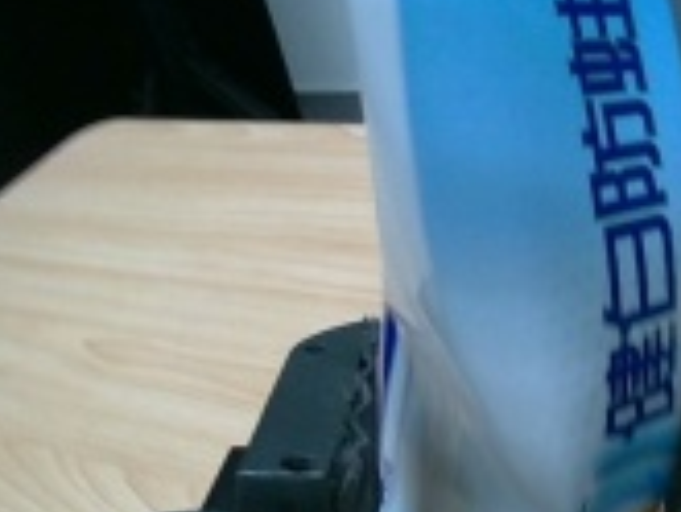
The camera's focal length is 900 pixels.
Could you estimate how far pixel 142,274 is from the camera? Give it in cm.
43.0
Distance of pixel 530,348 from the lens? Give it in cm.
7.7
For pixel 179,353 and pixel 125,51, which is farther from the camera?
pixel 125,51
